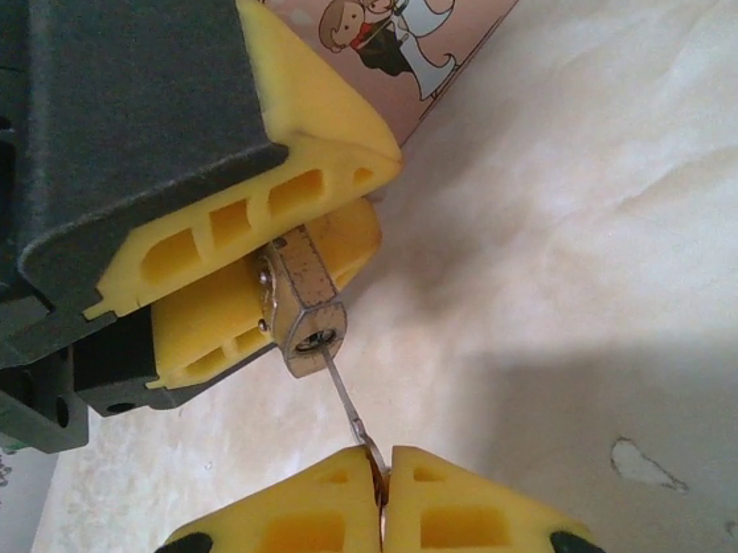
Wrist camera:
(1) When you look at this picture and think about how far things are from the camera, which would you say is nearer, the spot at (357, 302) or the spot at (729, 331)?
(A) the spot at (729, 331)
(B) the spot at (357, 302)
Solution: (A)
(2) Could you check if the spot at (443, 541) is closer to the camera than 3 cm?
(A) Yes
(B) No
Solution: (B)
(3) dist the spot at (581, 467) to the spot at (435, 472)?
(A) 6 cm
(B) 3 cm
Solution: (B)
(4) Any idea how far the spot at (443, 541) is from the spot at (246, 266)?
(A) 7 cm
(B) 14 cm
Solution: (A)
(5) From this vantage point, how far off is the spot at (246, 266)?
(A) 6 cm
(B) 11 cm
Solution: (B)
